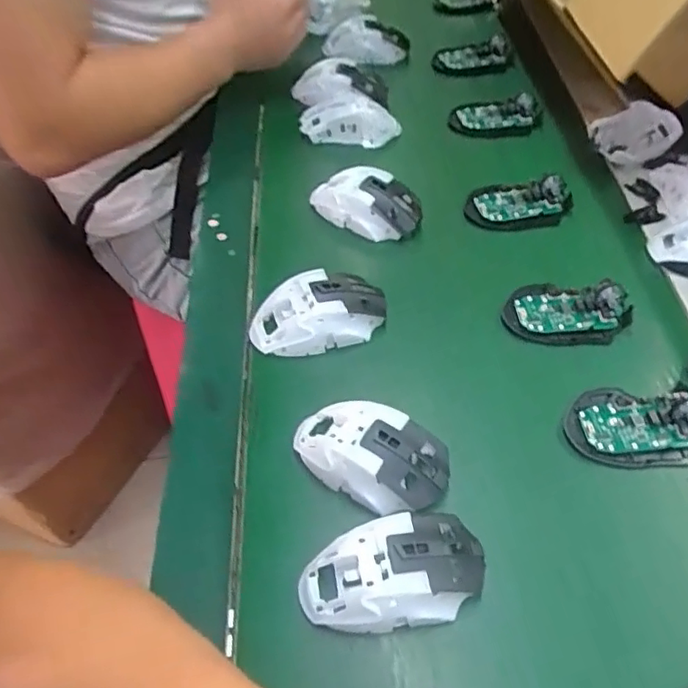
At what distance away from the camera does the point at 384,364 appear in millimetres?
508

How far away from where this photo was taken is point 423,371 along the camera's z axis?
50.1 cm

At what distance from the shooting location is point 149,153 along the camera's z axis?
0.772 m

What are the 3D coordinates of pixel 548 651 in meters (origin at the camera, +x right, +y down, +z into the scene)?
(0.149, 0.224, 0.381)

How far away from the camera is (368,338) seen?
1.657ft

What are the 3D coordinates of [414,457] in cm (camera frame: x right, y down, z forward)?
(4.9, 8.0, 39.5)

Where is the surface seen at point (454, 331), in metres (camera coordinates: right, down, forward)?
(0.101, -0.010, 0.524)

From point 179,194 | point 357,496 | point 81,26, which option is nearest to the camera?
point 357,496

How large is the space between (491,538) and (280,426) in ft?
0.599

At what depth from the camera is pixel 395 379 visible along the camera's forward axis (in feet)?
1.632

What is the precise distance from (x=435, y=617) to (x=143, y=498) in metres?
1.166

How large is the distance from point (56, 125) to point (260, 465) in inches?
15.27

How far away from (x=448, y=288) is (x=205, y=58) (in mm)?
394

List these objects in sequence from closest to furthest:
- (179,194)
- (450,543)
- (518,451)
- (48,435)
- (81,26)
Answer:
(450,543) < (518,451) < (81,26) < (179,194) < (48,435)

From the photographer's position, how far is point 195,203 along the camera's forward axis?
2.641 ft

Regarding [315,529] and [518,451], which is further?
[518,451]

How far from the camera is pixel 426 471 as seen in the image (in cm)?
39.4

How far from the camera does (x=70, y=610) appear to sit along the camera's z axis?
312 mm

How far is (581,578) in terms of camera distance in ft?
1.286

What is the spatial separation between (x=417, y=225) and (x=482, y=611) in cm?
37.4

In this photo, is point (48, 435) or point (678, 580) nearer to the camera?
point (678, 580)

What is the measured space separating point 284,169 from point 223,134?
4.30 inches

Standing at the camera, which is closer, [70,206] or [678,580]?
[678,580]
